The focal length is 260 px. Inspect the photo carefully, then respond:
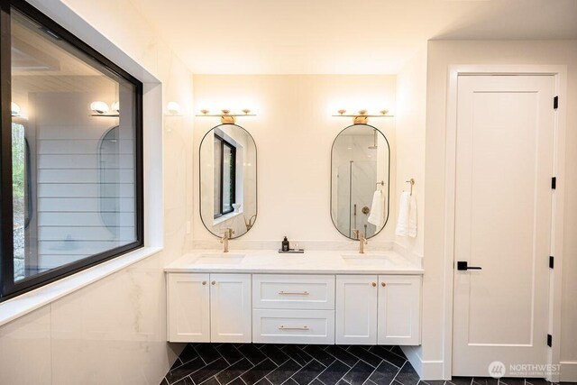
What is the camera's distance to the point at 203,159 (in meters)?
2.69

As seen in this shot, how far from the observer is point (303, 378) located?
81.2 inches

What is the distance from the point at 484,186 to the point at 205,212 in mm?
2463

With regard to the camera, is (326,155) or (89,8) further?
(326,155)

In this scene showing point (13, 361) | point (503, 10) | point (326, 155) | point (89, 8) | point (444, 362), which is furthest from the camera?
point (326, 155)

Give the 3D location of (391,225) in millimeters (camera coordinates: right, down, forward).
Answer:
(1042, 337, 2652)

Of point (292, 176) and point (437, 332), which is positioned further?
point (292, 176)

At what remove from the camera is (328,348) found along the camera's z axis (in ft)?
7.91

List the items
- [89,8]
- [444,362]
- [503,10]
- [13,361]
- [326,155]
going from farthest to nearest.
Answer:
[326,155] > [444,362] > [503,10] > [89,8] > [13,361]

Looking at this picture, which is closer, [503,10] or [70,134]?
[70,134]

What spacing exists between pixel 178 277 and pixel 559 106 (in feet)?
10.5

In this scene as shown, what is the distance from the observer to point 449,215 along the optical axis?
6.63 ft

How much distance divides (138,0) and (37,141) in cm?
106

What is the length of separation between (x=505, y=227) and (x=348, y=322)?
4.64 ft

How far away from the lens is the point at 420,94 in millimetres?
2119

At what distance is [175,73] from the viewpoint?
2.27m

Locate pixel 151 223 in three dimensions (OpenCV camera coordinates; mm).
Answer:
(-1051, 236, 2023)

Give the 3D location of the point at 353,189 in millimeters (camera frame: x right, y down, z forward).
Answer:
(659, -27, 2652)

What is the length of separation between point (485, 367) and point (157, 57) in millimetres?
3444

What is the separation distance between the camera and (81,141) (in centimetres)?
148

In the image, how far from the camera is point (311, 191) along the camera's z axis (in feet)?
8.79

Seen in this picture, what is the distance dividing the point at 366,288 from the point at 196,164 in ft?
6.50

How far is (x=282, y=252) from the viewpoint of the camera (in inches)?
101
